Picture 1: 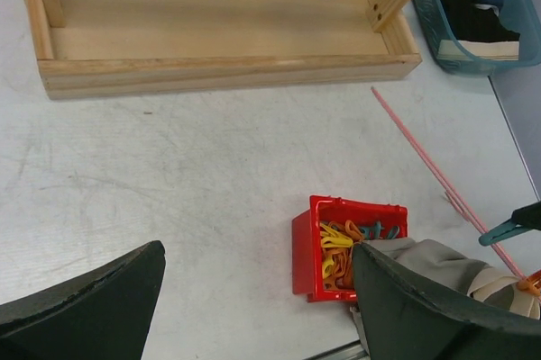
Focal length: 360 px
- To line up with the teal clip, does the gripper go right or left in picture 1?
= right
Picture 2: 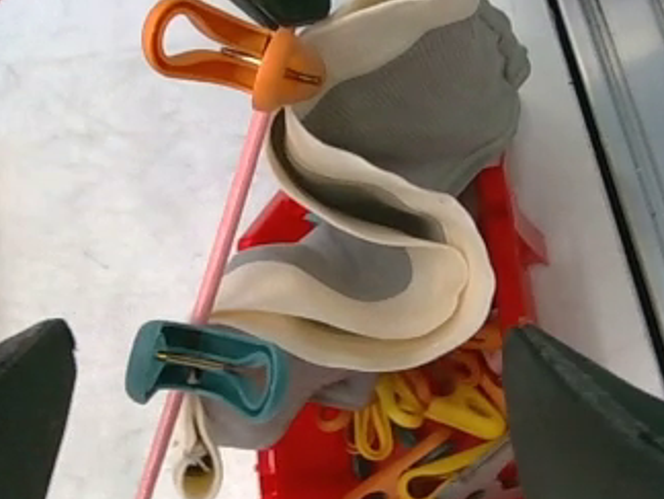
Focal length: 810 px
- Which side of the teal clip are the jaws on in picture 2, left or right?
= right
